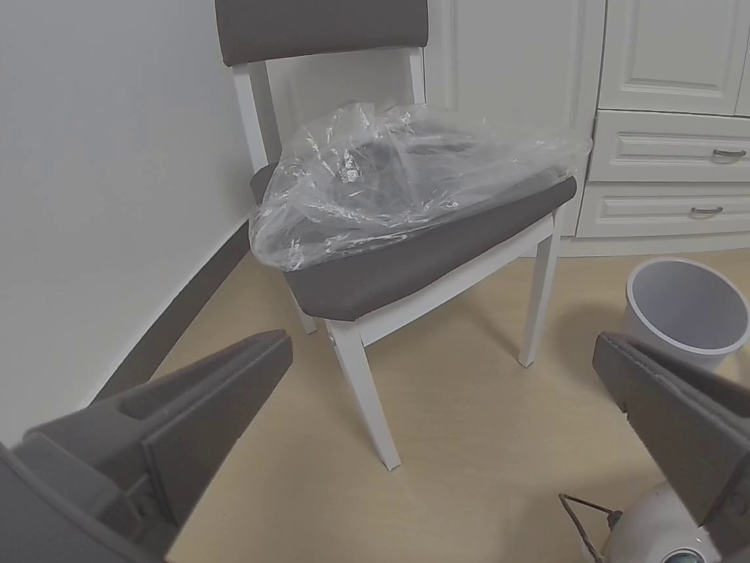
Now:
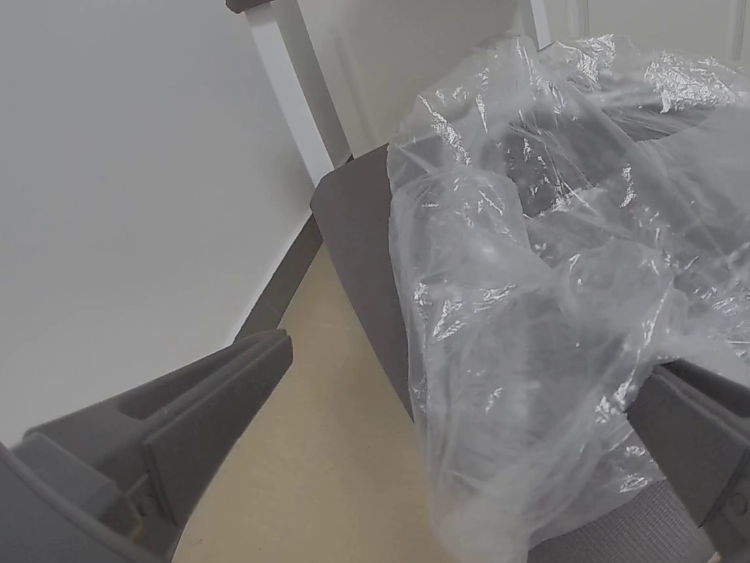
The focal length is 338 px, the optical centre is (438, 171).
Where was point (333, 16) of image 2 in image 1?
[286, 71]
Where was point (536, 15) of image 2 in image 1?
[415, 87]
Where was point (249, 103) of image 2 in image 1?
[215, 121]
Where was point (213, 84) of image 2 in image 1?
[191, 101]
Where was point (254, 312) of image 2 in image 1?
[191, 285]
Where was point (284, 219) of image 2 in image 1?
[226, 217]
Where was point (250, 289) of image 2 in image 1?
[191, 266]
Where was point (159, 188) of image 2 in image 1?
[141, 170]
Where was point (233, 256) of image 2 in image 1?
[183, 235]
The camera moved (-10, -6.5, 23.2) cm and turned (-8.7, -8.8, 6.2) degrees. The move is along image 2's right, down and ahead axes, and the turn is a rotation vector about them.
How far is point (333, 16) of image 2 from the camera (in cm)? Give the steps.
Same point in image 1: (286, 71)
Lens distortion: too large to triangulate
Depth ≈ 53.7 cm
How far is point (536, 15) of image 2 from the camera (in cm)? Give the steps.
Same point in image 1: (415, 87)
Lens distortion: too large to triangulate
Depth ≈ 42.1 cm
